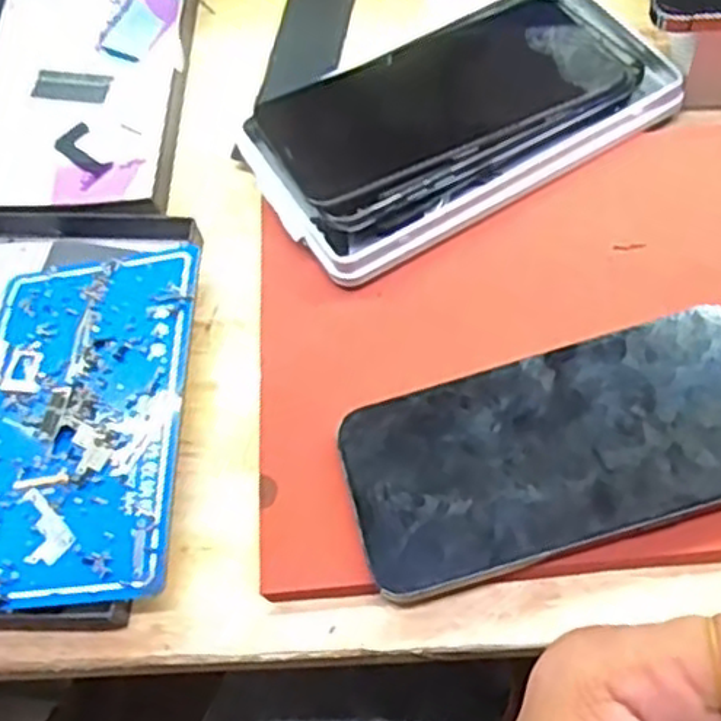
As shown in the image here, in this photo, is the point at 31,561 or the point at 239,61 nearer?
the point at 31,561

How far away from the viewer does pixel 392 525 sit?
0.310 meters

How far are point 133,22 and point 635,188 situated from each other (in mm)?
264

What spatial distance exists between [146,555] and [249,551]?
0.121 ft

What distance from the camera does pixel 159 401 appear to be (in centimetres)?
34.4

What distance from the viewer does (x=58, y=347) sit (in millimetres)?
374

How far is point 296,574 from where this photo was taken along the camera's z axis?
1.035 ft

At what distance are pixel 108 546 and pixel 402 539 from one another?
0.348ft

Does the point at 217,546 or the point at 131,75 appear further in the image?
the point at 131,75

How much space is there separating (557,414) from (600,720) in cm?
17.0

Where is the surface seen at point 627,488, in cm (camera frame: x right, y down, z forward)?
(9.5, 4.6, 29.9)

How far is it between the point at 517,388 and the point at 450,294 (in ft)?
0.192

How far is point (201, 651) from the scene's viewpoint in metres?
0.317

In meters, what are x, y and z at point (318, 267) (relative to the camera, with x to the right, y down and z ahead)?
(-0.017, -0.038, 0.375)

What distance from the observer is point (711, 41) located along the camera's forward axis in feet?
1.222

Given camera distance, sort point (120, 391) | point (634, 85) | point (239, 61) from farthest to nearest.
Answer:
point (239, 61) > point (634, 85) > point (120, 391)

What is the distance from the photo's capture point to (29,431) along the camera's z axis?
35.3 centimetres

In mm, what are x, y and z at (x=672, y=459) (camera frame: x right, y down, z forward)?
(113, 36, 302)

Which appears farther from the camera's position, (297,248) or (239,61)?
(239,61)

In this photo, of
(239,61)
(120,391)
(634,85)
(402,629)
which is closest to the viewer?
(402,629)

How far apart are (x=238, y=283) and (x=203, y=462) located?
83 millimetres

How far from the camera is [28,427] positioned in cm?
35.5

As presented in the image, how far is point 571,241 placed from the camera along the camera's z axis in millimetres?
368
